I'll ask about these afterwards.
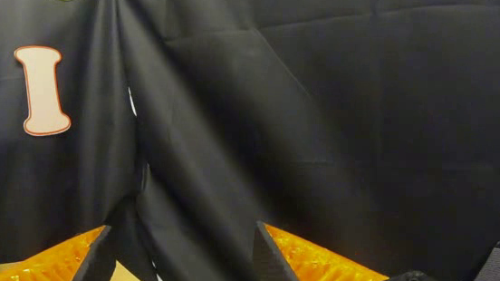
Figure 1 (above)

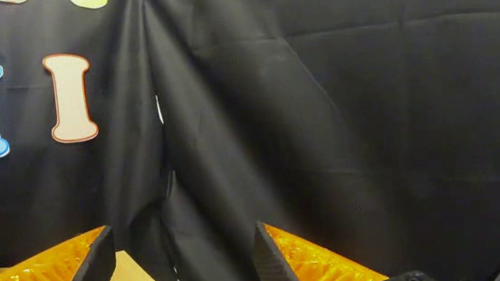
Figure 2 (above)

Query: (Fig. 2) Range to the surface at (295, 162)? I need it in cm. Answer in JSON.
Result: {"estimate_cm": 72.7}
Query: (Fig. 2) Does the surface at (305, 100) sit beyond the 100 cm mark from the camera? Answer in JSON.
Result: {"estimate": false}
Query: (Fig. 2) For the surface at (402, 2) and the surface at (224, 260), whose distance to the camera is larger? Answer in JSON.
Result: {"estimate": "surface at (224, 260)"}
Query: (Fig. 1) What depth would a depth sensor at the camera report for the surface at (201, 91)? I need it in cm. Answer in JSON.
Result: {"estimate_cm": 80.4}
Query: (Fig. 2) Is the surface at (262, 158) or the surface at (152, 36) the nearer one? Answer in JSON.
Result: {"estimate": "surface at (262, 158)"}
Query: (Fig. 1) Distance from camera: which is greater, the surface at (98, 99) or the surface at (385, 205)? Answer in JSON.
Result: {"estimate": "surface at (98, 99)"}
